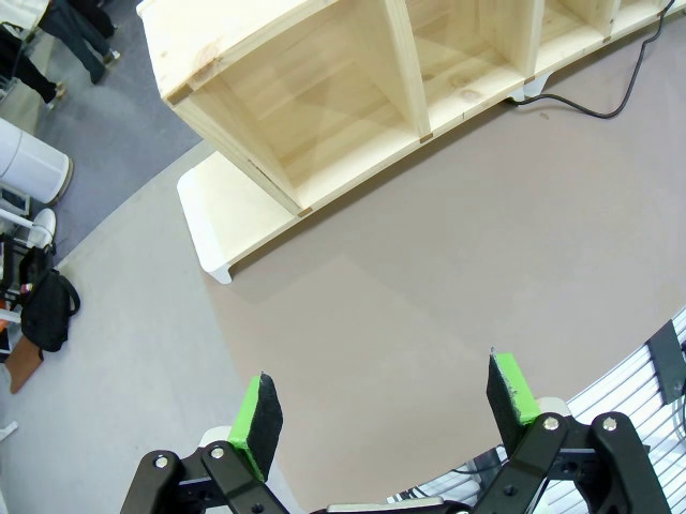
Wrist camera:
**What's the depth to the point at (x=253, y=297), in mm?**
about 588 millimetres

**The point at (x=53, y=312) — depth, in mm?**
about 1724 millimetres

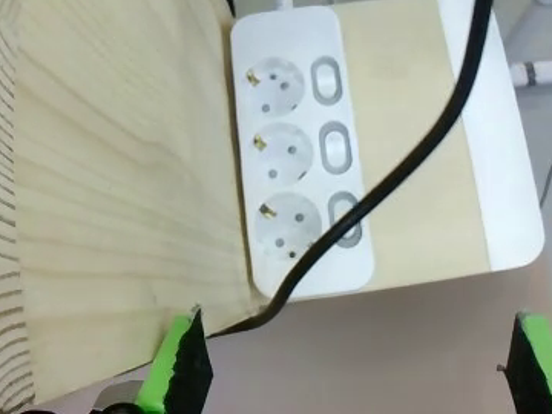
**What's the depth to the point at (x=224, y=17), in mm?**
about 332 millimetres

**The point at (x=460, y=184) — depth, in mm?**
about 339 millimetres

